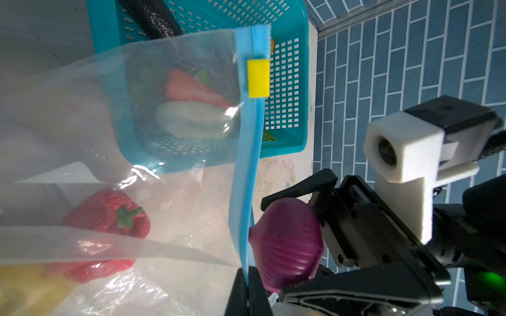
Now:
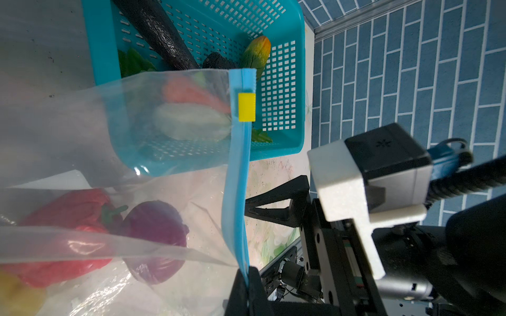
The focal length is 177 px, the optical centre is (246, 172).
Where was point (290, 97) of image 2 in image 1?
[293, 95]
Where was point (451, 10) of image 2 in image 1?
[457, 6]
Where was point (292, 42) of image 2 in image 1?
[296, 39]
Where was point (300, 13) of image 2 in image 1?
[303, 10]
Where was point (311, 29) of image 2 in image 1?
[314, 27]
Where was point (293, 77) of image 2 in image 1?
[297, 75]
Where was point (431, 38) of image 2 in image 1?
[436, 35]
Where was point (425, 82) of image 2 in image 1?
[430, 80]
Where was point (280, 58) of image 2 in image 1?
[283, 55]
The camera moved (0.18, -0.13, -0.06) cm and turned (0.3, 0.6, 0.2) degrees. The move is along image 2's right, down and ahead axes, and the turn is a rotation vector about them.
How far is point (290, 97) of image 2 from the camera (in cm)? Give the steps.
In image 1: (293, 95)
Lens distortion: small, but non-square pixels can throw off triangulation
Depth by eye: about 38.0 cm
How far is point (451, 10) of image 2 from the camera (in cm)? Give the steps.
In image 1: (457, 6)
Lens distortion: small, but non-square pixels can throw off triangulation
Depth by eye: about 49.3 cm
